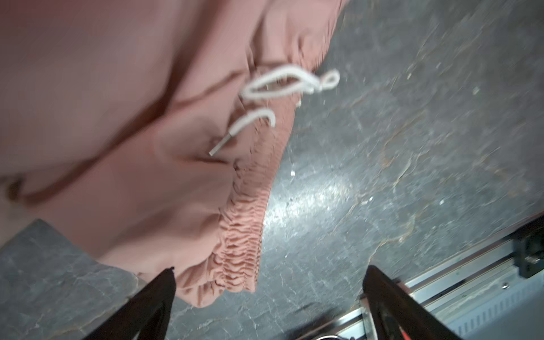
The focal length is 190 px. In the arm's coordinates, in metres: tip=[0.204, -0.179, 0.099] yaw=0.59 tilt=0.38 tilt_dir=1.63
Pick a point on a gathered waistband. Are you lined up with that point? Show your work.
Gathered waistband: at (247, 224)
Where the gripper would land: (251, 221)
Gap right in the picture ≈ -0.003 m
Gap up in the picture ≈ -0.003 m
Picture right, in the arm's axes = (cos(yaw), sin(yaw)) = (cos(0.59), sin(0.59)) = (0.831, 0.556)
Picture up, in the arm's axes = (-sin(yaw), cos(yaw)) = (-0.556, 0.831)
Move = gap right × picture right + gap up × picture up = -0.003 × (0.831, 0.556) + (-0.003) × (-0.556, 0.831) = (-0.001, -0.004) m
New position = tip + move = (0.204, -0.179) + (-0.001, -0.004) = (0.203, -0.183) m
Length of the move = √((-0.001)² + (-0.004)²) = 0.004 m
Lined up (within 0.02 m)? 0.004 < 0.02, so yes
